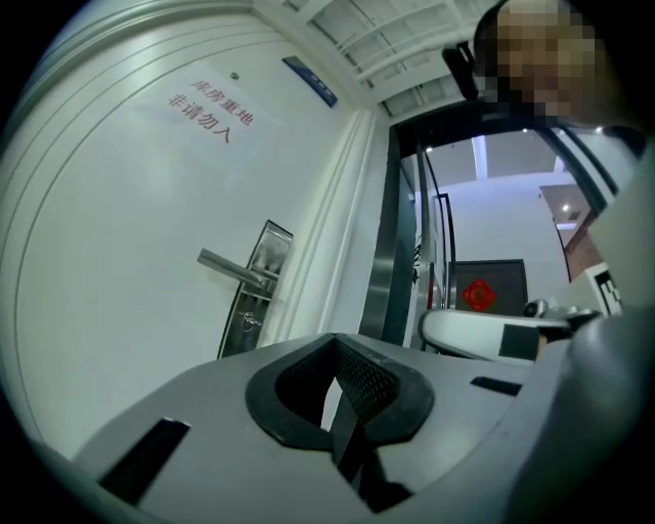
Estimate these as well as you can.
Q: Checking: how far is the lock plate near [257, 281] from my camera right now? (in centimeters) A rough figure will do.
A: 28 centimetres
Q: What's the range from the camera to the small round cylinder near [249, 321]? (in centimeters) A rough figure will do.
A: 26 centimetres
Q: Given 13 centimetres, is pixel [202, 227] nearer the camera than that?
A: no
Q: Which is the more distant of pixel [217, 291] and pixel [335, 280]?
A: pixel [335, 280]
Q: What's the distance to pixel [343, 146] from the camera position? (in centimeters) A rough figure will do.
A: 46 centimetres
